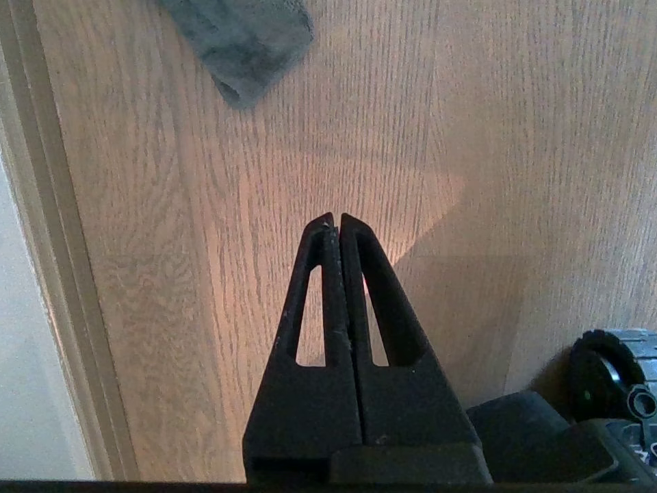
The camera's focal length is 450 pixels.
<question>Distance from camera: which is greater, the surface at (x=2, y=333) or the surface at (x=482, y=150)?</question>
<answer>The surface at (x=482, y=150)</answer>
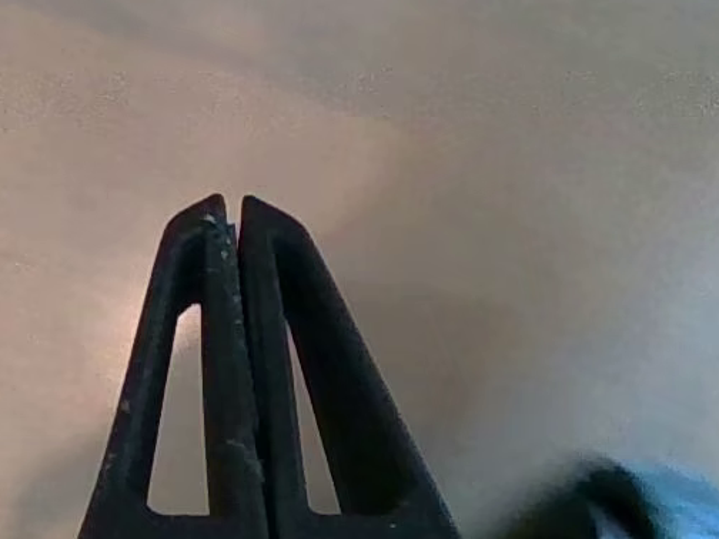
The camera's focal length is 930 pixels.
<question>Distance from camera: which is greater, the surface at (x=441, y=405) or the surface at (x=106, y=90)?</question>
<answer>The surface at (x=441, y=405)</answer>
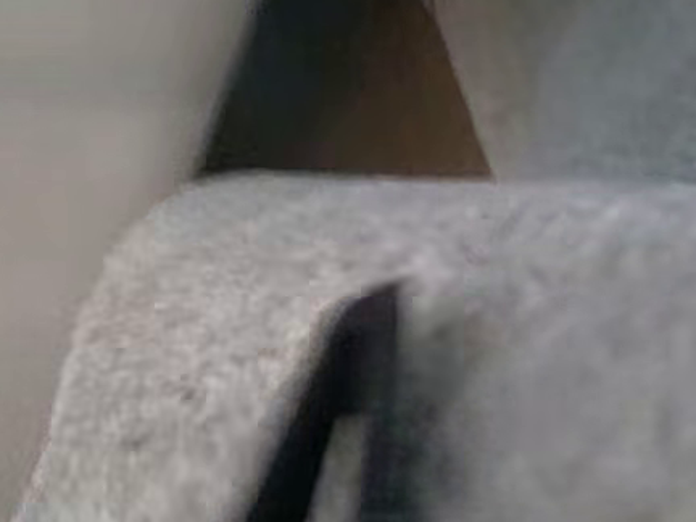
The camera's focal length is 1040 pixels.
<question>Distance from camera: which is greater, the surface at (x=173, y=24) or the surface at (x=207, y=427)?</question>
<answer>The surface at (x=173, y=24)</answer>
